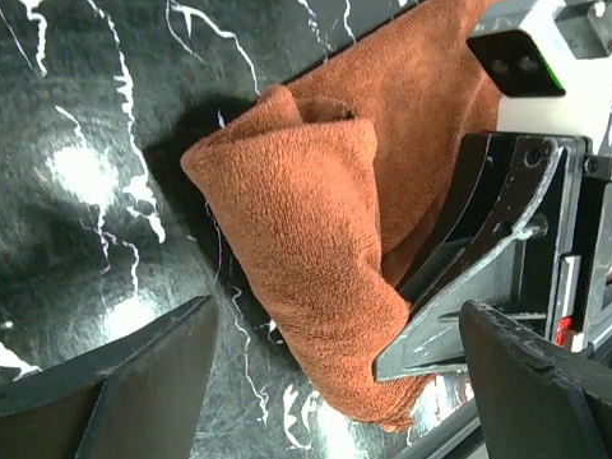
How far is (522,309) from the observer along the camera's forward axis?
212mm

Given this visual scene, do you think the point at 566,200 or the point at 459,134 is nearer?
the point at 566,200

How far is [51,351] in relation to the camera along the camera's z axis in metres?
0.182

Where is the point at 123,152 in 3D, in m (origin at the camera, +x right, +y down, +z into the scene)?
(-0.067, -0.028, 0.189)

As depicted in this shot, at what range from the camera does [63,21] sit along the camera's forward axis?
0.174m

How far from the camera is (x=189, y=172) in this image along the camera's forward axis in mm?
176

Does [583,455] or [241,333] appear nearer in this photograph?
[583,455]

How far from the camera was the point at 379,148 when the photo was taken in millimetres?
258

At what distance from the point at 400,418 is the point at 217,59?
16.7 cm

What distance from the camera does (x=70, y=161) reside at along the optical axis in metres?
0.179

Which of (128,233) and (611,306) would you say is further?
(611,306)

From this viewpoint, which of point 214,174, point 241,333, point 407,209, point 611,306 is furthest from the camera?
point 611,306

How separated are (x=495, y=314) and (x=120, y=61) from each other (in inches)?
6.05

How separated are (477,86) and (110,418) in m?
0.261

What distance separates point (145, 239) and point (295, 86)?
92 mm

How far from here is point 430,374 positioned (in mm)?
209

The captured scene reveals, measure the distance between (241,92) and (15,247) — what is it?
0.103 m

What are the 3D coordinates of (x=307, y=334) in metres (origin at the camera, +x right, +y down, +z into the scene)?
(0.001, 0.039, 0.184)

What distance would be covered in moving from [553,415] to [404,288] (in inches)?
5.35

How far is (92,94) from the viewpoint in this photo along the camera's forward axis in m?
0.181

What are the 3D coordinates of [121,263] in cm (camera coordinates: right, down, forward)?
(-6.9, 1.3, 19.3)

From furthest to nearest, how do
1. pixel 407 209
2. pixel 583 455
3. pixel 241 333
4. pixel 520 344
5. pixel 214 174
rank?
1. pixel 407 209
2. pixel 241 333
3. pixel 214 174
4. pixel 520 344
5. pixel 583 455

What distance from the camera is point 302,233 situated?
0.171 meters
